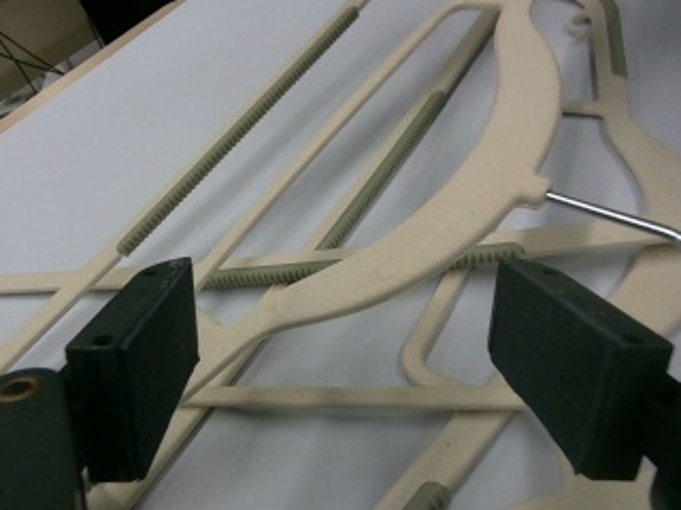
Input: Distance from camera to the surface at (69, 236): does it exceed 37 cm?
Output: nope
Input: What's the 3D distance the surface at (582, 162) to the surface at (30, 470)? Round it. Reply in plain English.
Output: ~21 cm
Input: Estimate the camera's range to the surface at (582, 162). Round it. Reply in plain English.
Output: 20 cm, roughly.
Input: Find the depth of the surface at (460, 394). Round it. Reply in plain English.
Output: 14 cm.
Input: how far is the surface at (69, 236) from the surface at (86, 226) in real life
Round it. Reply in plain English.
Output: Just about 1 cm.
